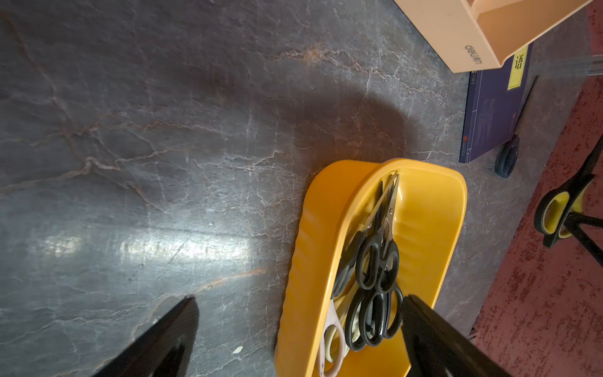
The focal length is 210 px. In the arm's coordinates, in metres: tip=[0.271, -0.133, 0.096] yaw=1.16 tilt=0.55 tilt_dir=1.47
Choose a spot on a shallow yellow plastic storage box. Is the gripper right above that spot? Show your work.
Shallow yellow plastic storage box: at (342, 191)
Where the gripper would land: (243, 225)
Gap right in the image: about 0.054 m
Gap up in the image: about 0.032 m
Image right, in the arm's axes = (cos(yaw), sin(yaw)) = (cos(1.16), sin(1.16)) = (0.399, 0.917)
Image up, in the arm's axes = (-sin(yaw), cos(yaw)) = (-0.917, 0.399)
Move = gap right * image right + gap up * image up = 0.054 * (0.399, 0.917) + 0.032 * (-0.917, 0.399) = (-0.008, 0.062) m
Goal = tip + move = (0.271, -0.133) + (-0.008, 0.062) = (0.263, -0.071) m
Length of the move = sqrt((-0.008)^2 + 0.062^2) = 0.063 m
Lined up (within 0.02 m)? 0.063 >= 0.02, so no
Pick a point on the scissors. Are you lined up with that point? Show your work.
Scissors: at (377, 286)
Where the gripper would land: (243, 225)
Gap right in the image: about 0.119 m
Gap up in the image: about -0.078 m
Image right, in the arm's axes = (cos(yaw), sin(yaw)) = (cos(1.16), sin(1.16)) = (0.399, 0.917)
Image up, in the arm's axes = (-sin(yaw), cos(yaw)) = (-0.917, 0.399)
Move = gap right * image right + gap up * image up = 0.119 * (0.399, 0.917) + (-0.078) * (-0.917, 0.399) = (0.119, 0.078) m
Goal = tip + move = (0.271, -0.133) + (0.119, 0.078) = (0.390, -0.055) m
Length of the move = sqrt(0.119^2 + 0.078^2) = 0.142 m
Lined up (within 0.02 m)? 0.142 >= 0.02, so no
